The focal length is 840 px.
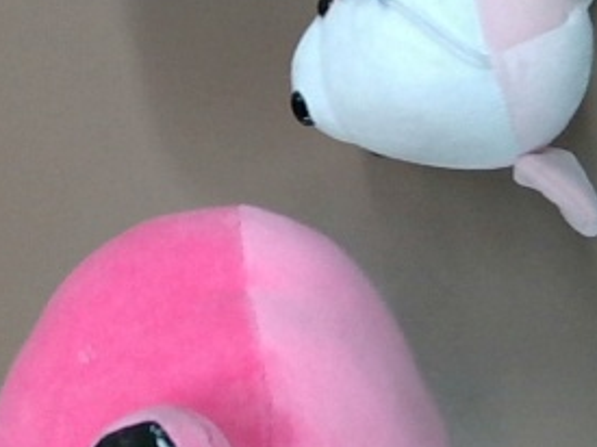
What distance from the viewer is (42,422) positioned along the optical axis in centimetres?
16.4

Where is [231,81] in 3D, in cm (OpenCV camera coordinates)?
(-3.9, -7.9, 47.1)

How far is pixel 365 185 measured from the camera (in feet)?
1.603

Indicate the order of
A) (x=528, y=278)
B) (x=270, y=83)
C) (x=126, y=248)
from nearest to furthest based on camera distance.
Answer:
(x=126, y=248), (x=270, y=83), (x=528, y=278)

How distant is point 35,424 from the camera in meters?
0.165

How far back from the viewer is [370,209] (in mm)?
493

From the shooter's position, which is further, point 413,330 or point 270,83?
point 413,330

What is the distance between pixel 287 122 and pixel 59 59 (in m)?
0.135

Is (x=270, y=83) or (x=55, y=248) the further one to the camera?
(x=55, y=248)

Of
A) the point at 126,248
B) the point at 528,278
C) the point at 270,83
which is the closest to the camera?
the point at 126,248

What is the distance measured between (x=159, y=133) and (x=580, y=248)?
248mm

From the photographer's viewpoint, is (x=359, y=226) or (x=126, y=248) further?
(x=359, y=226)

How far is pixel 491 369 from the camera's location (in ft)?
1.725

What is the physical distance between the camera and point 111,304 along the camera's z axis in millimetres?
175

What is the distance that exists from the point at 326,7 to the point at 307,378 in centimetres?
19.8

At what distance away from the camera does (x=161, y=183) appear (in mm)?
494

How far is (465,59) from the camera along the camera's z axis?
0.301 meters

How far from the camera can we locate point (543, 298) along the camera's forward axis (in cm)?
50.7

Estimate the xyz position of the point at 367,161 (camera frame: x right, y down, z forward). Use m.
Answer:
(0.038, -0.035, 0.483)

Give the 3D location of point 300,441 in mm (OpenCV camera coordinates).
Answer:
(0, 44, 168)

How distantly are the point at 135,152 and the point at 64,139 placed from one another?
4.4 centimetres

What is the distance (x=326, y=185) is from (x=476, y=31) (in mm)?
201

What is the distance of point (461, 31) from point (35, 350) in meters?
0.192
